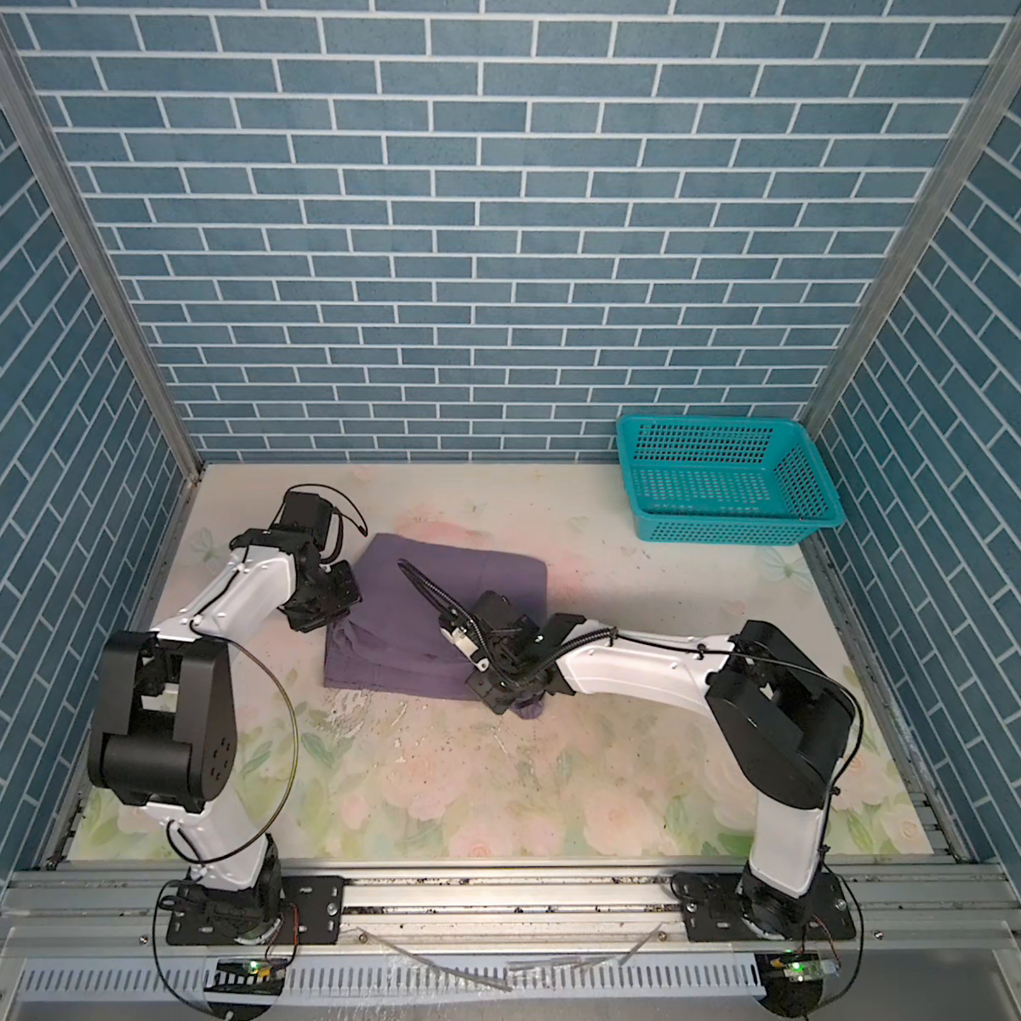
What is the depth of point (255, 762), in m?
0.868
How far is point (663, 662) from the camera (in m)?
0.560
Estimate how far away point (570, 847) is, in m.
0.804
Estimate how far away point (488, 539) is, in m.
1.120
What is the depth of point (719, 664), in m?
0.518
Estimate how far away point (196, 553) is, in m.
1.106
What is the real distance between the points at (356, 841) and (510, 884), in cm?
20.4
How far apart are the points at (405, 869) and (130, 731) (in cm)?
45.6
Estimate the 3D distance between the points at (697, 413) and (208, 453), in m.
0.955
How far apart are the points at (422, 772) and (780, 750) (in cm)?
51.7
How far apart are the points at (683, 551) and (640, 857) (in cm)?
50.7
